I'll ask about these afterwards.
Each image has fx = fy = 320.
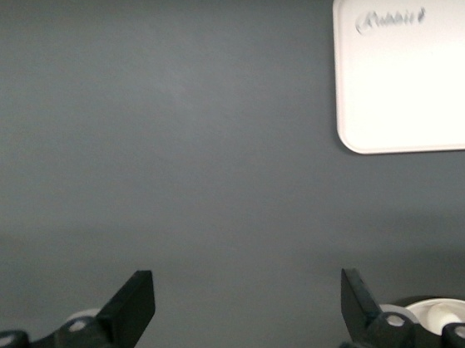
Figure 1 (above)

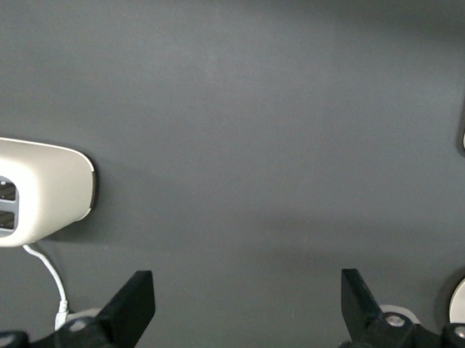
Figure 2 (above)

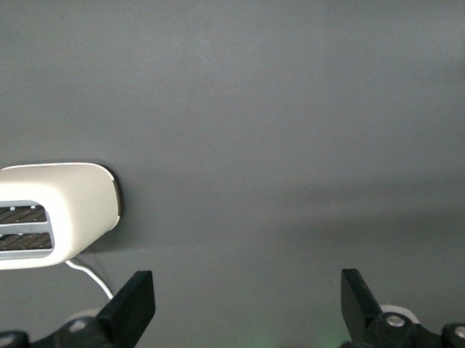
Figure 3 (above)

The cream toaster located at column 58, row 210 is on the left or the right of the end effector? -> Left, judging by the image.
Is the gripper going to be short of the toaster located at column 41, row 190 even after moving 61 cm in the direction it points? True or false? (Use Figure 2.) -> false
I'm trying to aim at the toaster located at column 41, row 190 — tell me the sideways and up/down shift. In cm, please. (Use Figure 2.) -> Move the gripper 31.0 cm left and 0.6 cm up.
